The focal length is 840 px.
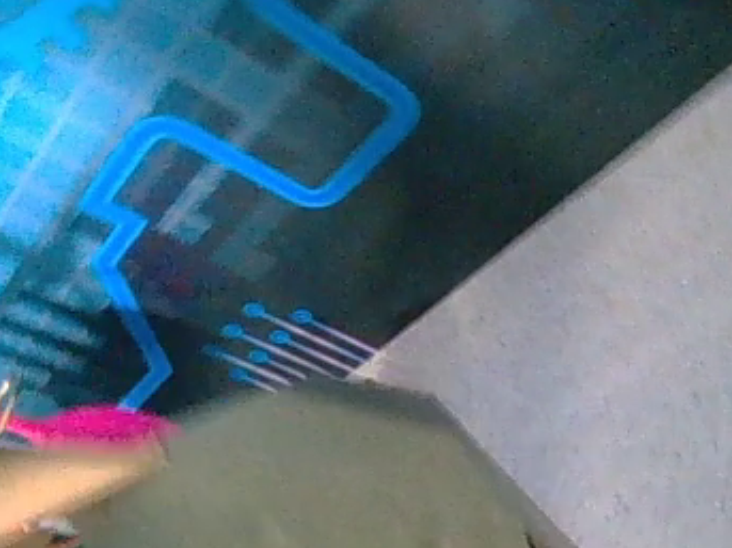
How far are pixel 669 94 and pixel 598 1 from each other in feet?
0.31

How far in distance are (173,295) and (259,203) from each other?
0.13 metres

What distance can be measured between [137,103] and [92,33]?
0.179ft

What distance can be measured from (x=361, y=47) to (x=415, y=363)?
0.942 ft

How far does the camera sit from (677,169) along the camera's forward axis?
0.57 meters

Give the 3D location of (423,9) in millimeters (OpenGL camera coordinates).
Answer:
(37, 165, -545)

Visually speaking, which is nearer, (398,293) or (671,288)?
(671,288)

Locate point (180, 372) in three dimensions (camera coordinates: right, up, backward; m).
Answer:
(-0.178, -0.096, -0.819)

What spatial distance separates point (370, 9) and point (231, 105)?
0.391 ft

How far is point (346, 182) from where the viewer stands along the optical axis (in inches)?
25.45

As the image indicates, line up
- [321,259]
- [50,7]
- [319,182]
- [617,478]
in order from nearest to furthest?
[617,478] → [50,7] → [319,182] → [321,259]

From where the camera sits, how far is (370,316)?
762 mm

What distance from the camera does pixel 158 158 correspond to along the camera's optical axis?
62.9 centimetres

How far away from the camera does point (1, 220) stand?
0.67 m

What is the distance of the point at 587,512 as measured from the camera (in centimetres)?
51.1

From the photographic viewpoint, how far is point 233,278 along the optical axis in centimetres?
72.3

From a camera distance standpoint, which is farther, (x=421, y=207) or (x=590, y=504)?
(x=421, y=207)

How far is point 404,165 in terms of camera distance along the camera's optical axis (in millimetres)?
634

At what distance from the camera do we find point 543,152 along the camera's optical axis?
0.62 meters

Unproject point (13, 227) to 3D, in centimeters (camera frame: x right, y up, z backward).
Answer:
(-27.1, 3.4, -67.7)

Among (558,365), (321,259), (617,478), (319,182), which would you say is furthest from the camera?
(321,259)

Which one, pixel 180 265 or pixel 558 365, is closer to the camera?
pixel 558 365

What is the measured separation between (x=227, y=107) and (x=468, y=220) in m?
0.20
